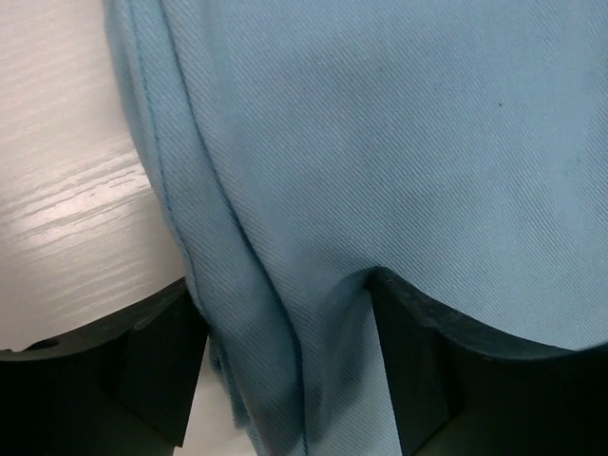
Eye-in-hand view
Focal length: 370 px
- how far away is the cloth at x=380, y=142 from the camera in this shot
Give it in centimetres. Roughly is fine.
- ~14 centimetres
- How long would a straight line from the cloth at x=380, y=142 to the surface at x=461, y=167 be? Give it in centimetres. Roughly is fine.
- ~4 centimetres
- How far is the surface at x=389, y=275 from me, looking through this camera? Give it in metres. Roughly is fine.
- ~0.13 metres
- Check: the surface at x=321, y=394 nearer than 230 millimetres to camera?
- yes
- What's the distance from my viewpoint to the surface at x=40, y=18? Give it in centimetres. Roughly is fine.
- ~13 centimetres
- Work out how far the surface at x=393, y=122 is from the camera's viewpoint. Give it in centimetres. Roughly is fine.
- ~14 centimetres
